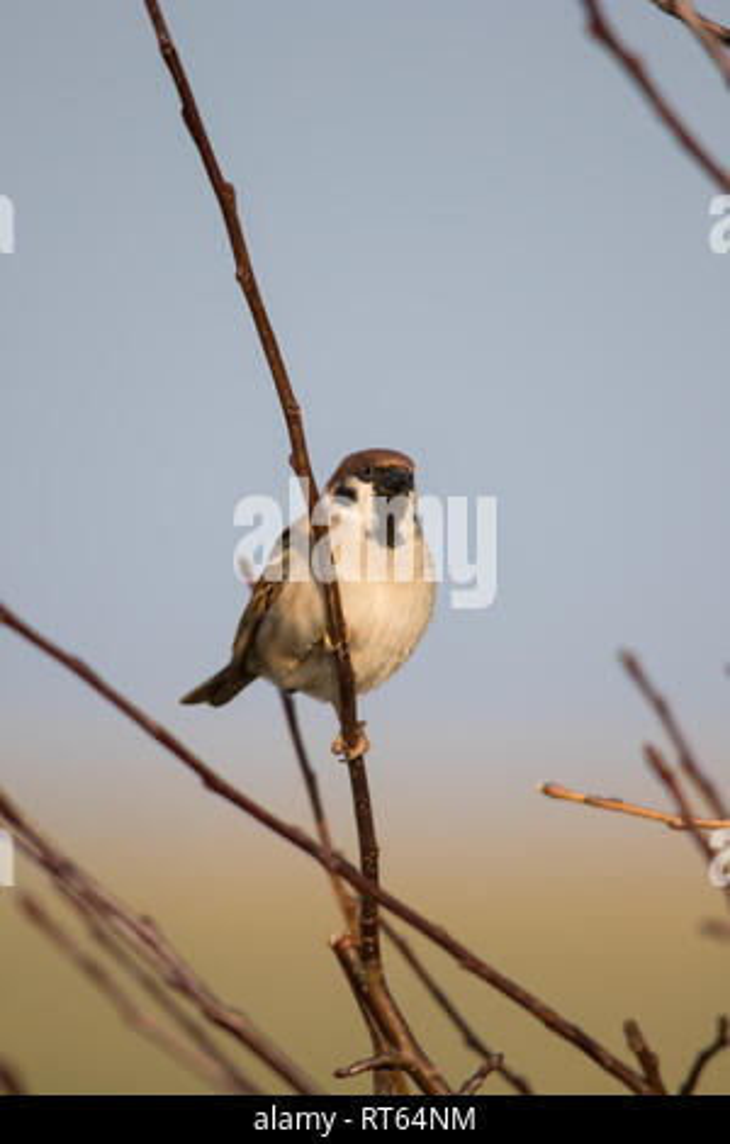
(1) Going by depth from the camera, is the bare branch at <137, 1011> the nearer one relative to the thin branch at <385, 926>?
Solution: Yes
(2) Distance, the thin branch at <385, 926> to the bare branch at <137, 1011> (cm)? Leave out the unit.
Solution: 15.1
